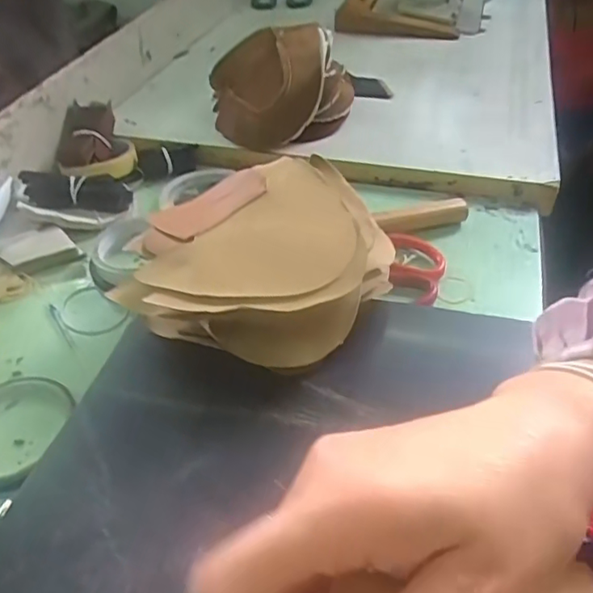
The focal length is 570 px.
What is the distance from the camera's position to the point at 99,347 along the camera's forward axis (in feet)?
1.451

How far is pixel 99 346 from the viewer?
17.48 inches

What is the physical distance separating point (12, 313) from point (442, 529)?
1.416 feet

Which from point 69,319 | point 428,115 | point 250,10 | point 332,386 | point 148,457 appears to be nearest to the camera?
point 148,457

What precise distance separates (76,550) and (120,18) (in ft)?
5.852

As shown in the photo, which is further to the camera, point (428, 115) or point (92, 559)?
point (428, 115)

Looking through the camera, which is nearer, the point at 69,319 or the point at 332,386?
the point at 332,386

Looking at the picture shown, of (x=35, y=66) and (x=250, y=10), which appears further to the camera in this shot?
(x=35, y=66)

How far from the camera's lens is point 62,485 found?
339 millimetres

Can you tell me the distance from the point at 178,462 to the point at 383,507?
220 mm

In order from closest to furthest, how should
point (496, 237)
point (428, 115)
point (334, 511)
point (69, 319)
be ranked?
point (334, 511)
point (69, 319)
point (496, 237)
point (428, 115)

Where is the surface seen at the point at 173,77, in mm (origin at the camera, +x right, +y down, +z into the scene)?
(-182, -325, 847)

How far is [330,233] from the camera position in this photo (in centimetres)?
42.5

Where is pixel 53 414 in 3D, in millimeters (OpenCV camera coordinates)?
(-171, 83, 403)

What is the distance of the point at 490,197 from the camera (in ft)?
1.938

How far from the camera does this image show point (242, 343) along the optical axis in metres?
0.375

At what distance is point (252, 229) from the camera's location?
16.57 inches

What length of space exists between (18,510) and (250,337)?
0.167 meters

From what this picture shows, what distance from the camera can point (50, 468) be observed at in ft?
1.144

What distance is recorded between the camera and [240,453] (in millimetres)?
351

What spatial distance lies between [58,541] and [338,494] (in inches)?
8.97

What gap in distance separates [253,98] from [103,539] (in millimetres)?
444

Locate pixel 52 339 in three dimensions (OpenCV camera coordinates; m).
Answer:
(-0.195, 0.035, 0.457)
